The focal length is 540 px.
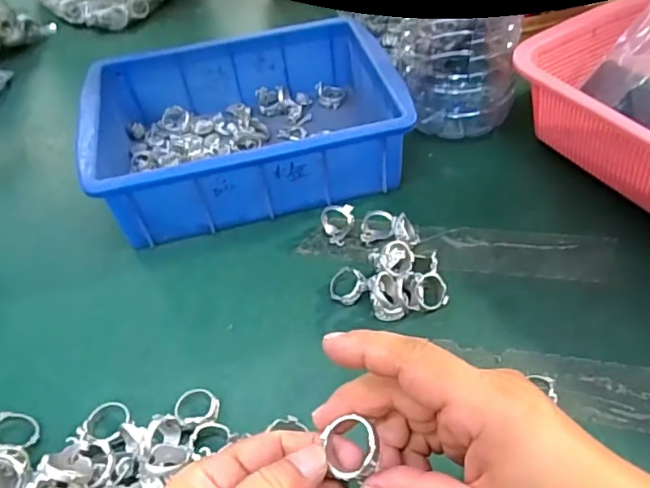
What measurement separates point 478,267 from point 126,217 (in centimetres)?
25.7

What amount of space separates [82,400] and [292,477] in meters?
0.193

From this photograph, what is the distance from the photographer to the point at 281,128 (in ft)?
1.650

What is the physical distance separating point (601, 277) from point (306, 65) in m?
0.326

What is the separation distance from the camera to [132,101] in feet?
1.655

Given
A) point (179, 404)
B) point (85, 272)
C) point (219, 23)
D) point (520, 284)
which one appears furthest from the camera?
point (219, 23)

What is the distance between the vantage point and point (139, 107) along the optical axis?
512mm

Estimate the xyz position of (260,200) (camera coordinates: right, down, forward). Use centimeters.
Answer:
(-4.9, -3.3, 41.7)

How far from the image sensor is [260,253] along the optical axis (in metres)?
0.413

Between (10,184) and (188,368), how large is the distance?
0.900ft

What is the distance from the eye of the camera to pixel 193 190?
39.3 centimetres

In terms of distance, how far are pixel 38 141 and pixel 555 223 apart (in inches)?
18.93

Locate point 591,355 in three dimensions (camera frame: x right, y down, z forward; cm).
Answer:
(17.0, 7.0, 33.0)

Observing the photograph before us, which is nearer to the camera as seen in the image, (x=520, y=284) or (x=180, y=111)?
(x=520, y=284)

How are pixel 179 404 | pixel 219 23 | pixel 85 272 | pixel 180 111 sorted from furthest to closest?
pixel 219 23 > pixel 180 111 > pixel 85 272 > pixel 179 404

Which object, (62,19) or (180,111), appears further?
(62,19)

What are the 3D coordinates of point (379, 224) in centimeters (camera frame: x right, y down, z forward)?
(4.2, -1.5, 40.9)

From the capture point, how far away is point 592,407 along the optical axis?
30.6 cm

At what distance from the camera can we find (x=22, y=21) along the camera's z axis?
25.65 inches

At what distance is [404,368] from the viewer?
200mm

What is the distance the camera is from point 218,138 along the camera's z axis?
1.643 ft

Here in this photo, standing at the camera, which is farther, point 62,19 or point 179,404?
point 62,19

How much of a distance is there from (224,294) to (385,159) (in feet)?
0.520
